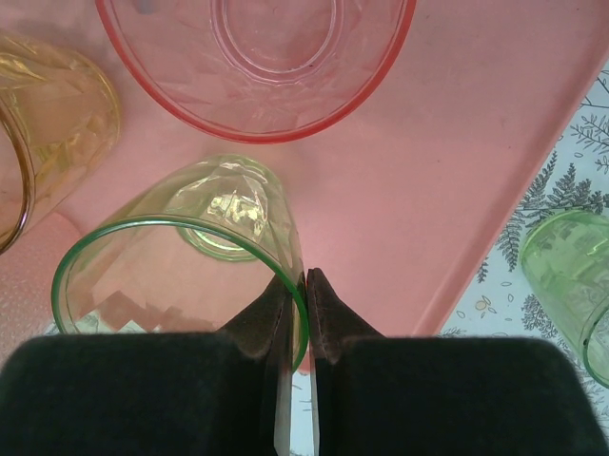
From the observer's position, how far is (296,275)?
12.4cm

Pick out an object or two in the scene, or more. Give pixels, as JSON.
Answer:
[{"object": "green glass", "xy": [181, 237]}]

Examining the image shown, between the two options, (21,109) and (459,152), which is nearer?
(21,109)

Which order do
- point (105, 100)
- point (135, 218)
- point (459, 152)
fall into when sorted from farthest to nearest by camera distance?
1. point (459, 152)
2. point (105, 100)
3. point (135, 218)

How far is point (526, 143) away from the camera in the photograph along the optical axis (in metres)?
0.199

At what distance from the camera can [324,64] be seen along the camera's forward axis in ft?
0.605

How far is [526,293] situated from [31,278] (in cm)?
32.3

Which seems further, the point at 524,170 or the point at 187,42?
the point at 524,170

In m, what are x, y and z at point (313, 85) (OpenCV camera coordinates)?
(0.004, -0.072, 0.189)

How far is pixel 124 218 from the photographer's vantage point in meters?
0.117

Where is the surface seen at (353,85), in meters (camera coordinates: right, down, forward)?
(0.024, -0.072, 0.189)

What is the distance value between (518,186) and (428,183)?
0.049 m

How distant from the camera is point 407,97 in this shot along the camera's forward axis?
191 mm

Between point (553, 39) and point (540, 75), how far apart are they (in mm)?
16

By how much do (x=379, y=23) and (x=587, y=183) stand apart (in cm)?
15.0

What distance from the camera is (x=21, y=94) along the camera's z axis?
11.7 cm

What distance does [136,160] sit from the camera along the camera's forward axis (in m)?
0.206

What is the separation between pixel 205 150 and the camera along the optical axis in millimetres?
203
